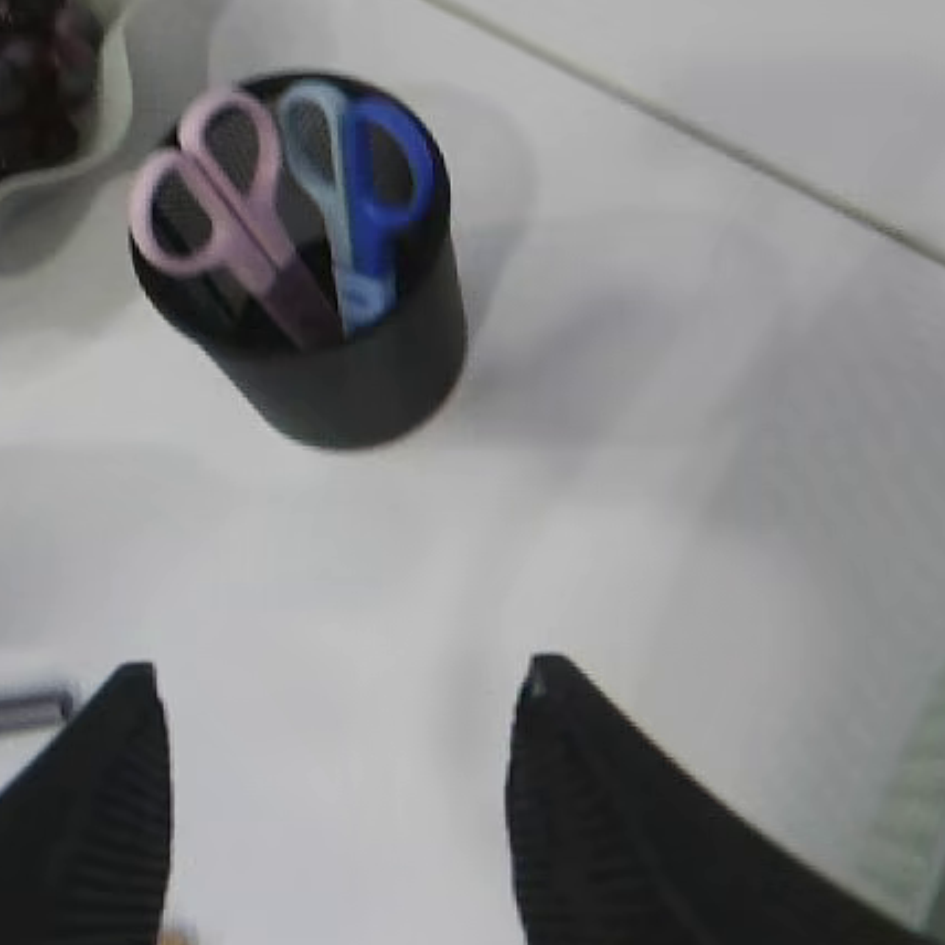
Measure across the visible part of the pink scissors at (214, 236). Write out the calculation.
Real size ≈ 3.5 cm
Edges: (147, 258), (277, 216)
Apparent size = √((277 − 147)² + (258 − 216)²) = 137 px
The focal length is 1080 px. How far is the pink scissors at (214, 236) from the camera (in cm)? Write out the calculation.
Depth = focal length × real size ÷ apparent size = 1080 × 3.5 ÷ 137 = 27.6 cm
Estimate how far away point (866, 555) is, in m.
0.324
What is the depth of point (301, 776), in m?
0.338
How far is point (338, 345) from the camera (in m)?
0.266
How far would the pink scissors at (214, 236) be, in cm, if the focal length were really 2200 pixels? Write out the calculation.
Depth = focal length × real size ÷ apparent size = 2200 × 3.5 ÷ 137 = 56.2 cm
